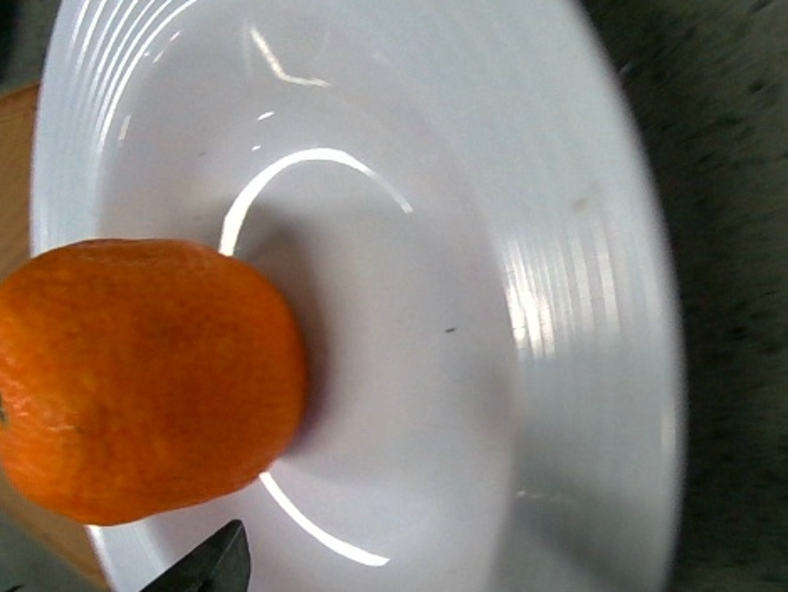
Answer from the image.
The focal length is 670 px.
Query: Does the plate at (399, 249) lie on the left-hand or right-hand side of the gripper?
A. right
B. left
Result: B. left
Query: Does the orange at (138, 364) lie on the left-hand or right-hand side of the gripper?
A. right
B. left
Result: B. left
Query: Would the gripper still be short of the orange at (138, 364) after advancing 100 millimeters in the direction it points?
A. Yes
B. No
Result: B. No
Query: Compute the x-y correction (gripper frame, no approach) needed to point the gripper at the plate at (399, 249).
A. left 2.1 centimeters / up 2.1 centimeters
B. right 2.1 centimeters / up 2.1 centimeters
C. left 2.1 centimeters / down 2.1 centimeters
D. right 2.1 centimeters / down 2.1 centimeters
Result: A. left 2.1 centimeters / up 2.1 centimeters
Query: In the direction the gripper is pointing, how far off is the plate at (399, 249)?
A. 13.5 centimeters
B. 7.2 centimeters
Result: B. 7.2 centimeters
